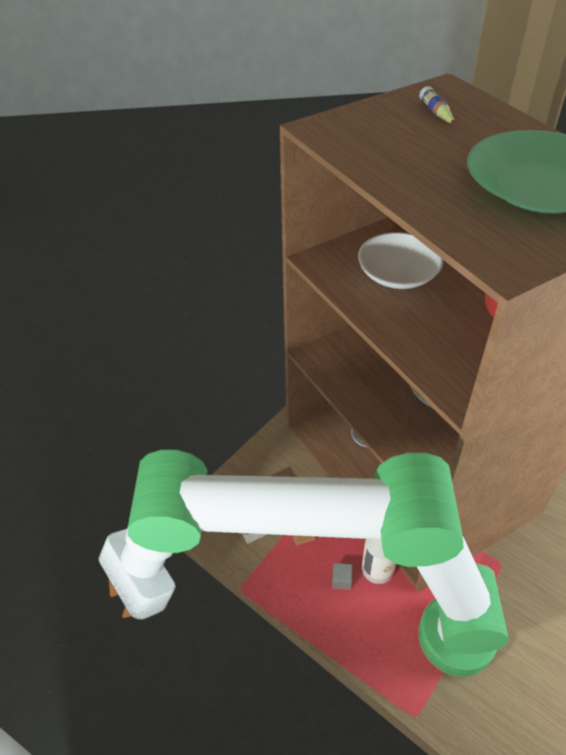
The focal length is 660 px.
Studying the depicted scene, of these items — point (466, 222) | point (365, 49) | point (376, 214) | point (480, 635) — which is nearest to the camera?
point (466, 222)

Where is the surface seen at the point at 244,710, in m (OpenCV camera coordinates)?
(-0.089, 0.765, 1.520)

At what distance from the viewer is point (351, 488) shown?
692 millimetres

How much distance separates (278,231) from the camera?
278.1 centimetres

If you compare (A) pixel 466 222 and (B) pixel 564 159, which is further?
(B) pixel 564 159

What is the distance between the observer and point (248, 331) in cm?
237.4

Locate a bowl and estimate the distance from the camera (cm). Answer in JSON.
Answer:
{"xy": [399, 260], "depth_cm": 91.3}

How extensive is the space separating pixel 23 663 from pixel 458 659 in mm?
1157

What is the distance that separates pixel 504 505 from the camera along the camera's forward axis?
94.8 cm

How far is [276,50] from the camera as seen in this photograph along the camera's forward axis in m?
3.43

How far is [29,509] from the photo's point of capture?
1.89 meters

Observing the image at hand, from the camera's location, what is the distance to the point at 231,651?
1.61m

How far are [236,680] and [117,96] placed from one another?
304.7 cm

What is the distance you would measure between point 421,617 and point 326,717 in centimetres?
68.9

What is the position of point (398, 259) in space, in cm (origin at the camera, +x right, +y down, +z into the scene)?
(16.0, -16.4, 91.5)

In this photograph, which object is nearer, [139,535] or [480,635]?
[139,535]

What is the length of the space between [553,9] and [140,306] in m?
2.09

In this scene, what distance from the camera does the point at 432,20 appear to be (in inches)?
133.74

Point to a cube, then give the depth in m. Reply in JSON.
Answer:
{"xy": [342, 576], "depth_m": 0.989}
